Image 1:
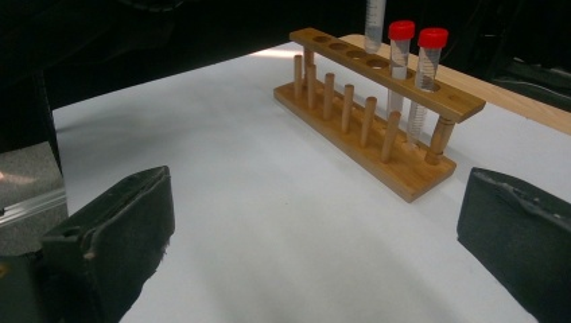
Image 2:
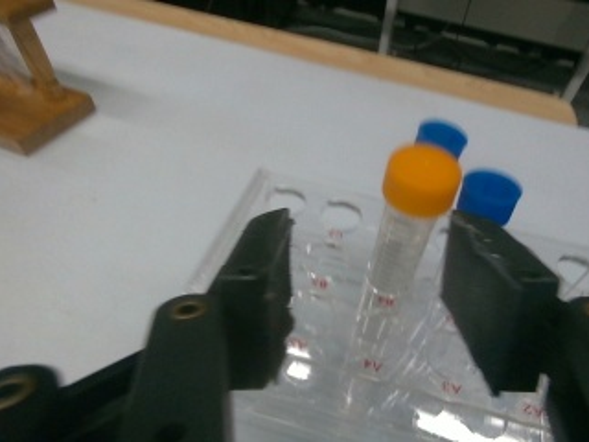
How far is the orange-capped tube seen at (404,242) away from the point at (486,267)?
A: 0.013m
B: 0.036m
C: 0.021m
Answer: B: 0.036m
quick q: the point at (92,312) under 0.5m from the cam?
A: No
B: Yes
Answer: B: Yes
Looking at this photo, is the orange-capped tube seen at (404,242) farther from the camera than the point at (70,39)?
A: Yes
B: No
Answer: B: No
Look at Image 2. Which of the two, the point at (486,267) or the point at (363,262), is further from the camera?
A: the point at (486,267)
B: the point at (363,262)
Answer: B: the point at (363,262)
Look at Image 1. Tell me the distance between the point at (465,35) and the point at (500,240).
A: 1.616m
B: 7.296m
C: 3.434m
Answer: A: 1.616m
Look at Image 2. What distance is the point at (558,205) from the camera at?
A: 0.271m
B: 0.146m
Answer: A: 0.271m
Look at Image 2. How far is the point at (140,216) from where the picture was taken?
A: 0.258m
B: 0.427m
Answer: A: 0.258m
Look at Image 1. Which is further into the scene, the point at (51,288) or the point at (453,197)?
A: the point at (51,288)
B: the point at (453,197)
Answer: B: the point at (453,197)
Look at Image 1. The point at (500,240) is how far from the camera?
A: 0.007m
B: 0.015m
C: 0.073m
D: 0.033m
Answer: C: 0.073m
